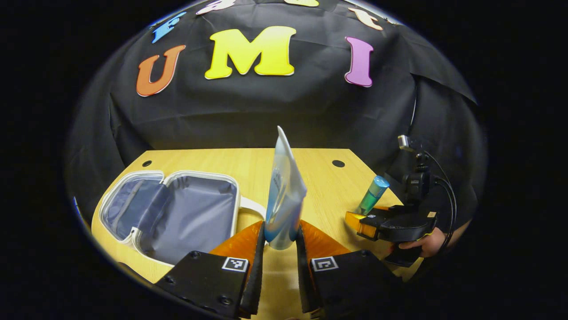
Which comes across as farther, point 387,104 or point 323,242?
point 387,104

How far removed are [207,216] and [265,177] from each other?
0.215 m

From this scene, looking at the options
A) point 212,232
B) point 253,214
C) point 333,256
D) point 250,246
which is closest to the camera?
point 333,256

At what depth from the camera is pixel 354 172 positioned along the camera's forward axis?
0.480 m

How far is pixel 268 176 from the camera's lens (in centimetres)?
43.2

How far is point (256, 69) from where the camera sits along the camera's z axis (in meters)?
0.380

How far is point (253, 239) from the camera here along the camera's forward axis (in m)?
0.097

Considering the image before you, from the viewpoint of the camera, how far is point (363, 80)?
1.358 ft

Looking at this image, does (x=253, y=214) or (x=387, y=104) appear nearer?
(x=253, y=214)

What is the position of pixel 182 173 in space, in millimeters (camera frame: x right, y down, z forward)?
(-262, 35, 298)

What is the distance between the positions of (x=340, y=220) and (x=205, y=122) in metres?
0.586

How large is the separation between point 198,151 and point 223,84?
0.328m

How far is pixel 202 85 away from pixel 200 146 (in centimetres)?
29.4

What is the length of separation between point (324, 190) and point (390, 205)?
0.776 feet

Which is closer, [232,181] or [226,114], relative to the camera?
[232,181]

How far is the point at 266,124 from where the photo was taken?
20.20 inches

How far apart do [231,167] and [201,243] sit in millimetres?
302

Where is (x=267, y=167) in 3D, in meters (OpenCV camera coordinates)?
(-0.053, 0.023, 0.469)

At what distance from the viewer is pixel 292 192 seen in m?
0.094

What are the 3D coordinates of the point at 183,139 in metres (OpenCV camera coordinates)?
(-0.437, -0.110, 0.500)

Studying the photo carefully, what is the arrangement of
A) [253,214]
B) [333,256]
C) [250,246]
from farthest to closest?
[253,214] > [250,246] > [333,256]

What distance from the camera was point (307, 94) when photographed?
0.452 meters

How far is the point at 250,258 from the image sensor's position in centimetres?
7.1
